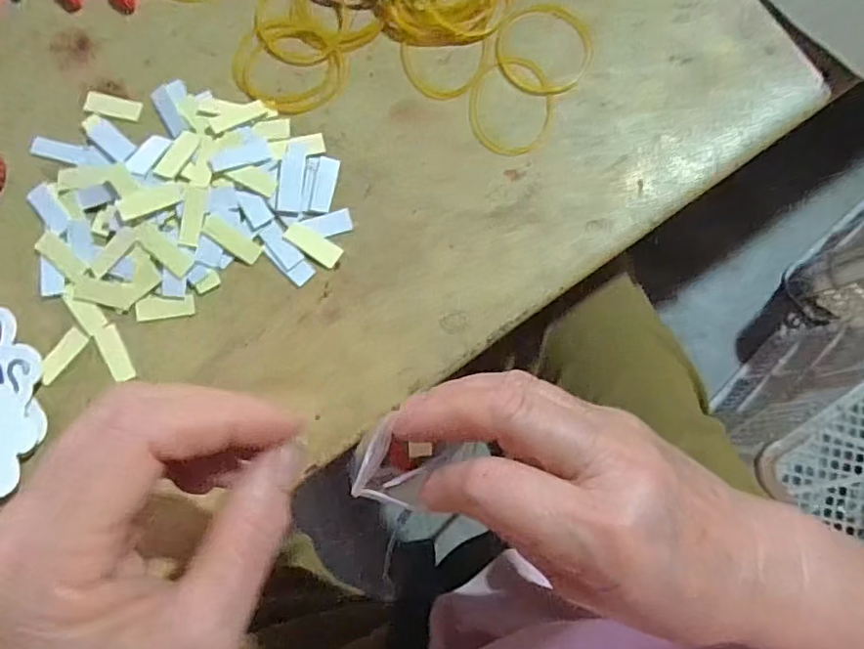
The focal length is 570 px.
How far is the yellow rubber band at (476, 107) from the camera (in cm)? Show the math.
Endpoints: (468, 96), (546, 133)
True span ≈ 4.4 cm
Span in pixels = sqrt((546 - 468)^2 + (133 - 96)^2) = 86 px
Distance from the camera = focal length * true span / span in pixels = 570 * 4.4 / 86 = 29.2 cm
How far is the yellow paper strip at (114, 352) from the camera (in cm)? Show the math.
Endpoints: (101, 327), (127, 381)
True span ≈ 2.8 cm
Span in pixels = sqrt((127 - 101)^2 + (381 - 327)^2) = 60 px
Distance from the camera = focal length * true span / span in pixels = 570 * 2.8 / 60 = 26.6 cm
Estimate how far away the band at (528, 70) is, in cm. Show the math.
Endpoints: (493, 49), (592, 49)
True span ≈ 5.1 cm
Span in pixels = 592 - 493 = 99 px
Distance from the camera = focal length * true span / span in pixels = 570 * 5.1 / 99 = 29.4 cm
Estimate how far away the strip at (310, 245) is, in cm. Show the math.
Endpoints: (287, 227), (338, 261)
True span ≈ 3.0 cm
Span in pixels = sqrt((338 - 287)^2 + (261 - 227)^2) = 61 px
Distance from the camera = focal length * true span / span in pixels = 570 * 3.0 / 61 = 28.0 cm
